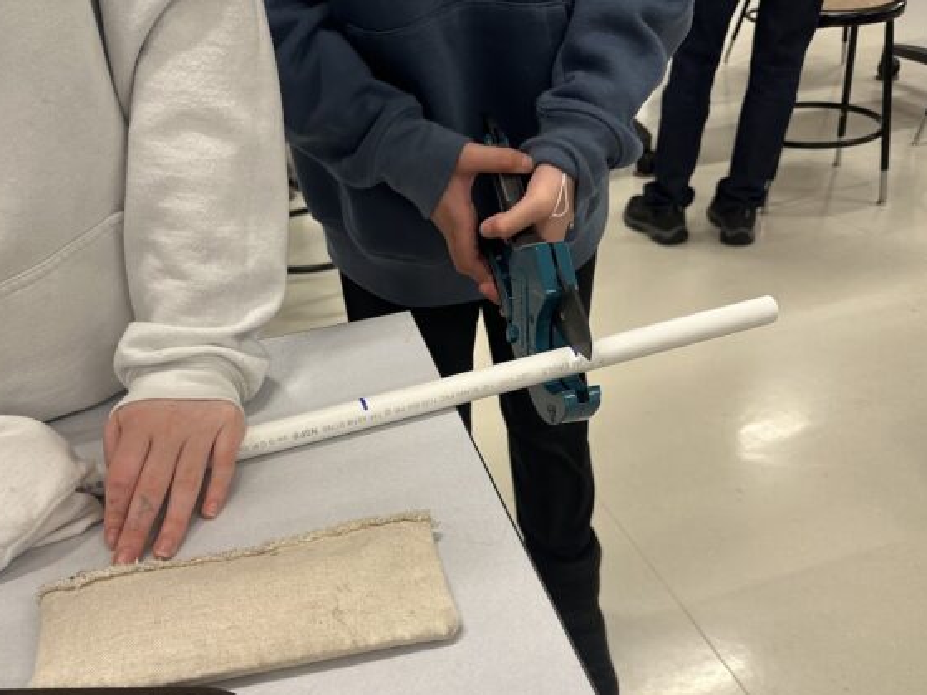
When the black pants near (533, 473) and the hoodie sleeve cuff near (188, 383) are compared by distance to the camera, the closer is the hoodie sleeve cuff.
